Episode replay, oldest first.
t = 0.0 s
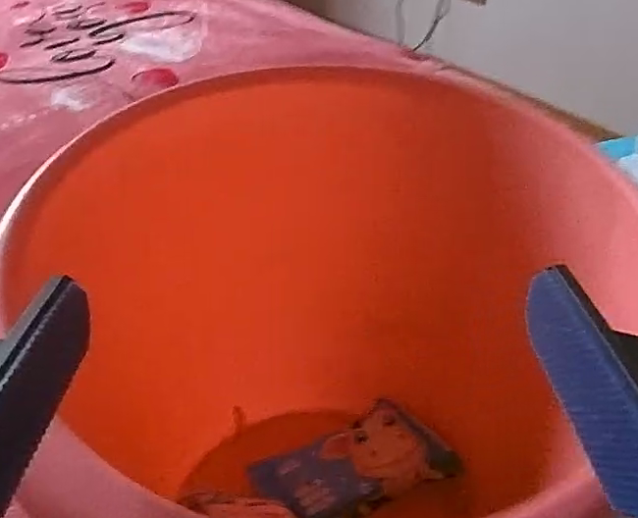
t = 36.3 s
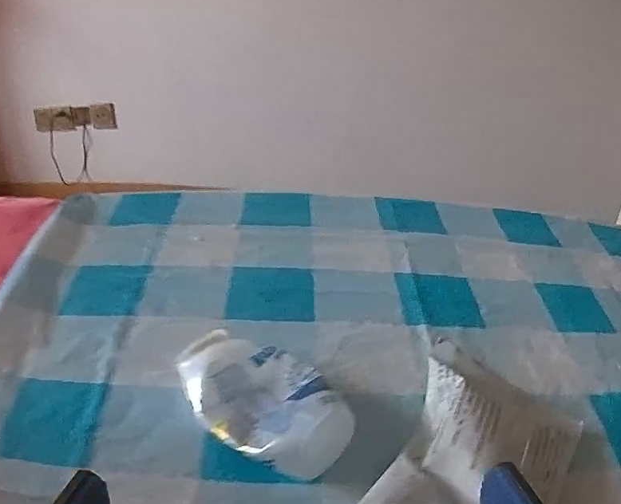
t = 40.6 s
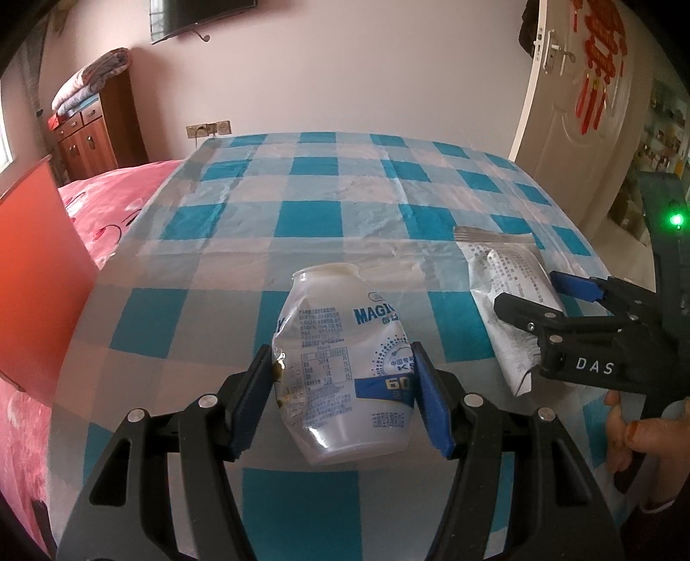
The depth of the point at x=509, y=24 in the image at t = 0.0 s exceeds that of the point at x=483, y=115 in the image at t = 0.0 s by 1287 mm.
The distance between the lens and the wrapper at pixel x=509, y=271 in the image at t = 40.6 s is 154 mm.
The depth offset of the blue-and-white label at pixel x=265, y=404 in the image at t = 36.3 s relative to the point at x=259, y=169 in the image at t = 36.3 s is -1332 mm.
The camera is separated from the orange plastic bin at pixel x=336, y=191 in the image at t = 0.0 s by 256 mm.
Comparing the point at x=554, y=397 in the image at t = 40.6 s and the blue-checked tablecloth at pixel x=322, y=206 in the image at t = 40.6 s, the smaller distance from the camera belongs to the point at x=554, y=397 in the image at t = 40.6 s.
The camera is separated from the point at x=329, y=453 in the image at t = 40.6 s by 83 mm.
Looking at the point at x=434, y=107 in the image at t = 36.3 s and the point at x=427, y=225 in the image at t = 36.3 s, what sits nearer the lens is the point at x=427, y=225 in the image at t = 36.3 s.
